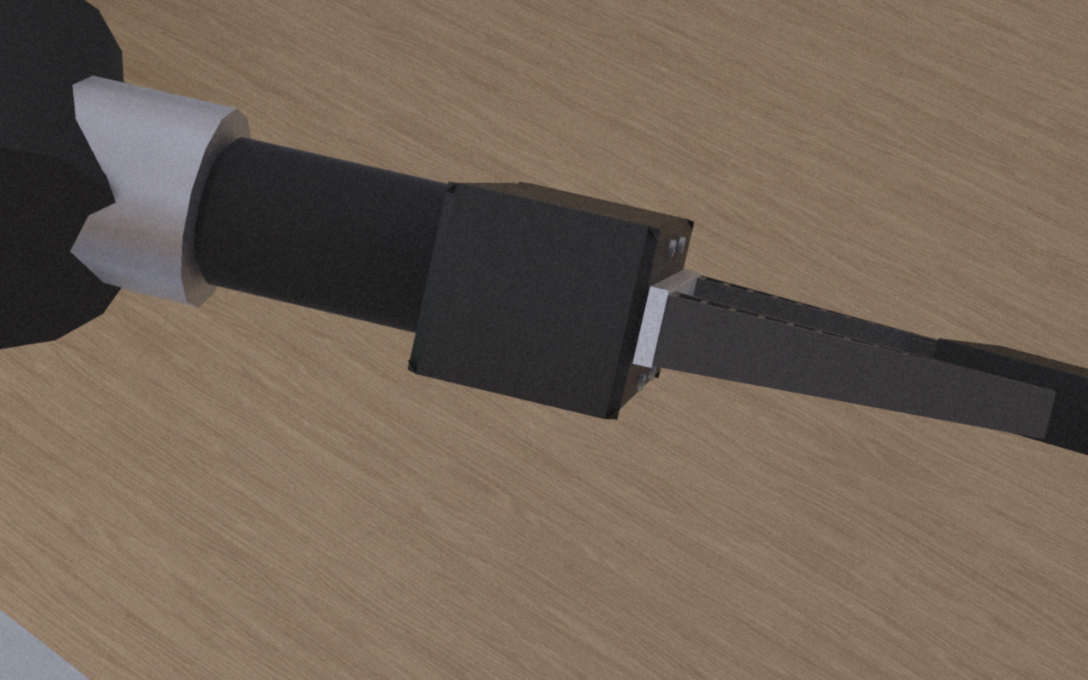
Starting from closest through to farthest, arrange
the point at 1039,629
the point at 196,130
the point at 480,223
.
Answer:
the point at 480,223
the point at 196,130
the point at 1039,629

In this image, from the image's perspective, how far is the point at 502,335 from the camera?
572 mm

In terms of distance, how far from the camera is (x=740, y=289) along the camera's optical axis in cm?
67.0

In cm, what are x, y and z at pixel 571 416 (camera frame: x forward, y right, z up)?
(208.2, 2.6, -7.3)

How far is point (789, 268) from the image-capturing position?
220.8cm

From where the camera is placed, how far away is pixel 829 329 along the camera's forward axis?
2.187ft

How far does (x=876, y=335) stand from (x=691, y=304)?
0.384ft

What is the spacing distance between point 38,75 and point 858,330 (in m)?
0.255

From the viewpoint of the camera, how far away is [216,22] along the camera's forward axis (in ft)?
8.343

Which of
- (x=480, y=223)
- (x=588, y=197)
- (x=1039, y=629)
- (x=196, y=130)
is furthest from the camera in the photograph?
(x=1039, y=629)

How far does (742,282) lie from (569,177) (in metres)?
0.242

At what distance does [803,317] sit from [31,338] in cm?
23.3

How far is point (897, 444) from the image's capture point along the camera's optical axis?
2037 mm

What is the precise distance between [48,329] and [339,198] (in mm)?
101

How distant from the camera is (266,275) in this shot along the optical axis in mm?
629

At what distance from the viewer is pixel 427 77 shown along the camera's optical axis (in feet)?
8.043

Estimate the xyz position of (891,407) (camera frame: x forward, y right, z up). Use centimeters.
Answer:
(57.1, 9.1, -1.8)

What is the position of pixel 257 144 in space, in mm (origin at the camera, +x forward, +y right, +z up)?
(637, -84, 57)

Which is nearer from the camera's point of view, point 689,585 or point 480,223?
point 480,223

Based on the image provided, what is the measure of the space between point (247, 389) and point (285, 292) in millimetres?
1512

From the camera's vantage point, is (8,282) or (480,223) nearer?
(480,223)

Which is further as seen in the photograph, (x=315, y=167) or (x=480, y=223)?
(x=315, y=167)

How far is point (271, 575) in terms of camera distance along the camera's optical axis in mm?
1966
